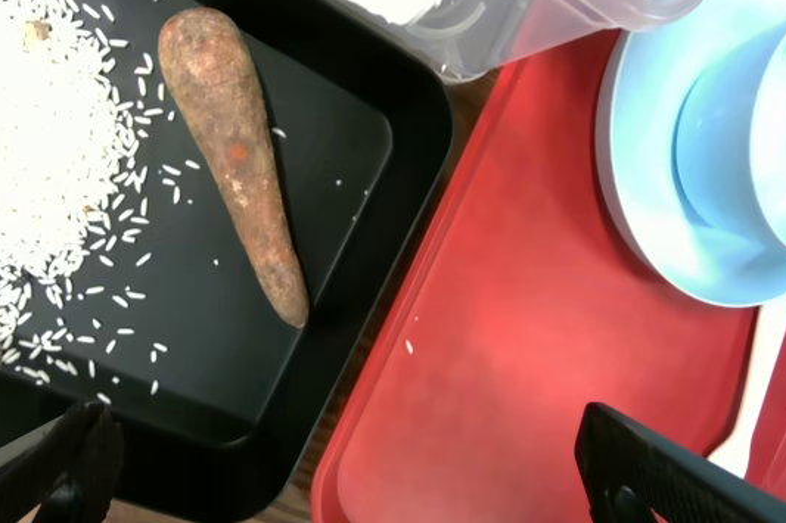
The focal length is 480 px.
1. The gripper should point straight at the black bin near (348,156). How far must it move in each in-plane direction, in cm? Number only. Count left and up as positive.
[-0.1, +2.0]
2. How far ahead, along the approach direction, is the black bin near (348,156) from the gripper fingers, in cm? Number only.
13.7
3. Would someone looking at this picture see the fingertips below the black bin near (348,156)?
yes
